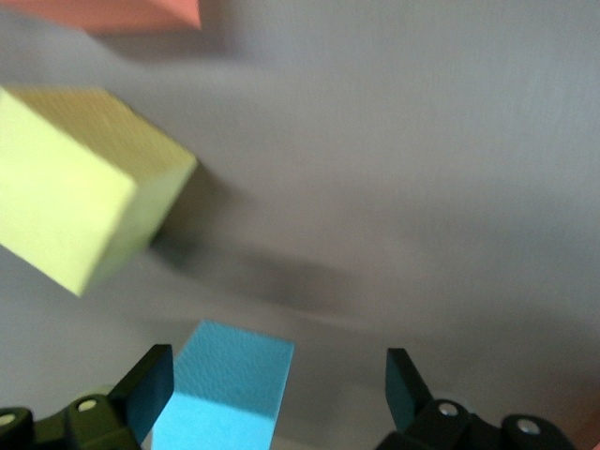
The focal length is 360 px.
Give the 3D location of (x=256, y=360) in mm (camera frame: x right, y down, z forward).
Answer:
(-25, 71, 197)

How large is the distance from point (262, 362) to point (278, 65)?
152 mm

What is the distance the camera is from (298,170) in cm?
18.6

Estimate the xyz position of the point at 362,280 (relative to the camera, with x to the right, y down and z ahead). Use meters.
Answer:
(0.033, 0.029, 0.202)

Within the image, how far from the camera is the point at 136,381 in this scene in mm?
120

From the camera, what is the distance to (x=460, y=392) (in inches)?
8.54

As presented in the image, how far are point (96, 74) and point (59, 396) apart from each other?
22.6 centimetres

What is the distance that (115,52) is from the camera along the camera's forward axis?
17.9 centimetres

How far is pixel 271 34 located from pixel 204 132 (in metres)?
0.057

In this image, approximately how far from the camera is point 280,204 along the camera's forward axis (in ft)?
0.634

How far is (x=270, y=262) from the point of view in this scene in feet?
0.673

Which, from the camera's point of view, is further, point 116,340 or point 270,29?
point 116,340

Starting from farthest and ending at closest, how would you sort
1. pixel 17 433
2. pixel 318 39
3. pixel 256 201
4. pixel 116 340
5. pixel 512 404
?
pixel 116 340 → pixel 512 404 → pixel 256 201 → pixel 318 39 → pixel 17 433

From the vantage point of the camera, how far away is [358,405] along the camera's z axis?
0.230 metres

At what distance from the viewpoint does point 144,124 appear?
18.0cm

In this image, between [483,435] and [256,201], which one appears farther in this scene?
[256,201]

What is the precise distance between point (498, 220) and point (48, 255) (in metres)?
0.207
